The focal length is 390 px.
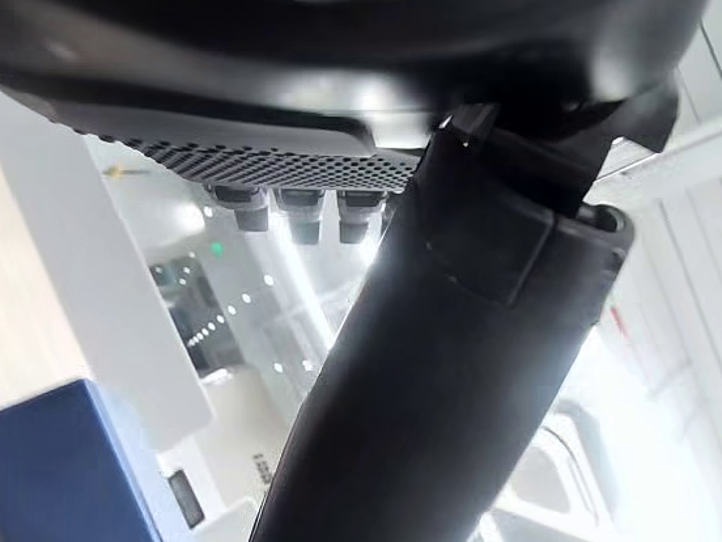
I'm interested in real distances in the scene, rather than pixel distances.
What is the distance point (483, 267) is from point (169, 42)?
0.136ft

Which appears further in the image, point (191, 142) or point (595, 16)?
point (191, 142)

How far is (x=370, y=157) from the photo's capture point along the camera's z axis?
0.075m

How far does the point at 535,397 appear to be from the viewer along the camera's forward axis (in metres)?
0.052

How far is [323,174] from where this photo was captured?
0.097m

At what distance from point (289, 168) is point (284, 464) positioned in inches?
2.46

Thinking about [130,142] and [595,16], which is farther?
[130,142]

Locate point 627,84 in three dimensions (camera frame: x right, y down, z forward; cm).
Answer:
(3.2, -2.2, 4.8)

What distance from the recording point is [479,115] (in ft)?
0.160

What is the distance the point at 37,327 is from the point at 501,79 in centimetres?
34.8

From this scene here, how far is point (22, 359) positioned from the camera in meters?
0.215

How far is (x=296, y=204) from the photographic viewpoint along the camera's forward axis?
5.45 inches

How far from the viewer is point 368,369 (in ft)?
0.171

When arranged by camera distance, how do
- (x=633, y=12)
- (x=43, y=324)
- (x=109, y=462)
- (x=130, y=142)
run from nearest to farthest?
(x=633, y=12)
(x=130, y=142)
(x=109, y=462)
(x=43, y=324)

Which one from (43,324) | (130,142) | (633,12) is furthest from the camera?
(43,324)

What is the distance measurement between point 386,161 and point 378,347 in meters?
0.044

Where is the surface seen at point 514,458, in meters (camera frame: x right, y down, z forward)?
(0.022, 0.027, 0.055)

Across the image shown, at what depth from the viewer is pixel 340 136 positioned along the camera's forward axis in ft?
0.204

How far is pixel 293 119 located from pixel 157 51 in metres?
0.018

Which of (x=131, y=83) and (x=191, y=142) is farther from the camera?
(x=191, y=142)

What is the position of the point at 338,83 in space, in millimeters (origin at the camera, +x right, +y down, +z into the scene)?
(-3, -22, 47)

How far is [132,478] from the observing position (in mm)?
154

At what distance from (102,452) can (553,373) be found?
6.80 inches
